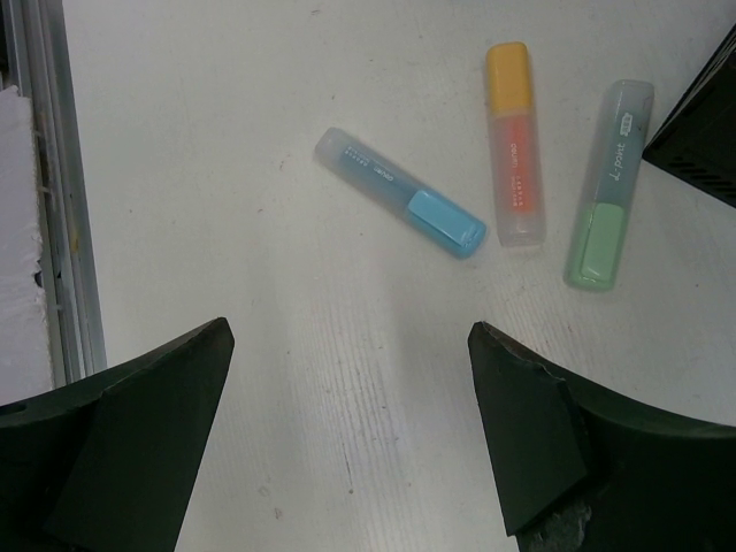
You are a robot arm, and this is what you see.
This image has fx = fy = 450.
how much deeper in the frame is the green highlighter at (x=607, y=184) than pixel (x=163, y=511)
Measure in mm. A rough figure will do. 136
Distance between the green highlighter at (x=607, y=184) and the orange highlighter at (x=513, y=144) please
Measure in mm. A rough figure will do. 55
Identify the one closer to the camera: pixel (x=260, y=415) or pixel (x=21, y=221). pixel (x=260, y=415)
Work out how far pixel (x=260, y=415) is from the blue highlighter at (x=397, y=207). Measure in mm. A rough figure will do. 154
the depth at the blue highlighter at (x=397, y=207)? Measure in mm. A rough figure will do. 270
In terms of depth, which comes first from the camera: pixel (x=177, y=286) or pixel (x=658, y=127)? pixel (x=658, y=127)
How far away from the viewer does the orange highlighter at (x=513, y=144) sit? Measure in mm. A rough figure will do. 252
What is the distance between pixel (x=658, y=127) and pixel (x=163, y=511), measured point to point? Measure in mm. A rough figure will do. 292
